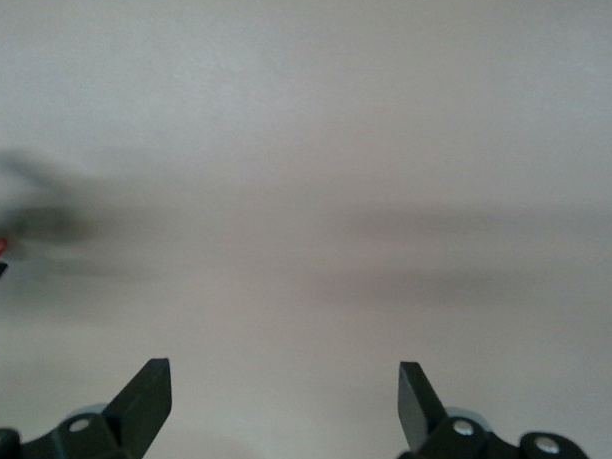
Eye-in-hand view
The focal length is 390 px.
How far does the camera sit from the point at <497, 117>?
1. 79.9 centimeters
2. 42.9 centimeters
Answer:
2
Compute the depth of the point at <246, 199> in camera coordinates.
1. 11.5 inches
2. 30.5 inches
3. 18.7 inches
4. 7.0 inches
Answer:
3
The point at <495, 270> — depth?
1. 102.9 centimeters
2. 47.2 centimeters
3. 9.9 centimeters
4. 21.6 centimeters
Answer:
2
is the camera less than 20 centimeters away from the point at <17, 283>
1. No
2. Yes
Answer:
1
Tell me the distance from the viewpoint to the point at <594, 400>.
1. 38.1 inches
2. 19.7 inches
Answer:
2
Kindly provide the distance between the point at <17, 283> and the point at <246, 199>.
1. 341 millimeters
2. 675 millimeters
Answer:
1
